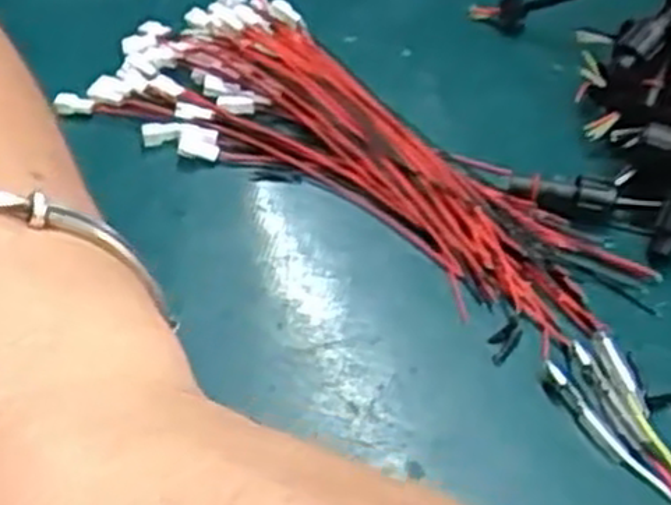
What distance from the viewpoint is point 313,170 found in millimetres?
328

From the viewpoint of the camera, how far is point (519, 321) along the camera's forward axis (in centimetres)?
28.3

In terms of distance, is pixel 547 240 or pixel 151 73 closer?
pixel 547 240

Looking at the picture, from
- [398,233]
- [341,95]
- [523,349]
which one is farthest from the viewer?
[341,95]

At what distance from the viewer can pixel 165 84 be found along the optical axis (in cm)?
35.7

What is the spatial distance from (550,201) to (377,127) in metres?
0.06

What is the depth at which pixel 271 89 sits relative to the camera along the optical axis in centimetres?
34.8

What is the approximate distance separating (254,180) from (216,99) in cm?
4.0

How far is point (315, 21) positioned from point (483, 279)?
15.3 centimetres

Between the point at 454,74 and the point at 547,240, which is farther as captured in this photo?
the point at 454,74

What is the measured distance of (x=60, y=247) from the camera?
0.567 ft

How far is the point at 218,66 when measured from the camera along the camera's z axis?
0.36 meters

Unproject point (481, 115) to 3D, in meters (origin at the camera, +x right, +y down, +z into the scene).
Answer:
(0.053, -0.050, 0.357)

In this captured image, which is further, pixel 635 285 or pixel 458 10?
pixel 458 10

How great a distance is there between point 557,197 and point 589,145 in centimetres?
3.5

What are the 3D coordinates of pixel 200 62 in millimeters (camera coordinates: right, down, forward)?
(-50, -70, 360)

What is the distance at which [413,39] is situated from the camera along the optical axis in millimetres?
384

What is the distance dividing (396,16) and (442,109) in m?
0.05

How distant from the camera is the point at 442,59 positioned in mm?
377

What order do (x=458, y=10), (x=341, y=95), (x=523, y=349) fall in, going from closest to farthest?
1. (x=523, y=349)
2. (x=341, y=95)
3. (x=458, y=10)

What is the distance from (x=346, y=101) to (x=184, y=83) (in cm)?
6.2

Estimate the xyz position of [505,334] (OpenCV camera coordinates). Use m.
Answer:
(0.049, 0.023, 0.281)

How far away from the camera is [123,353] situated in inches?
6.07
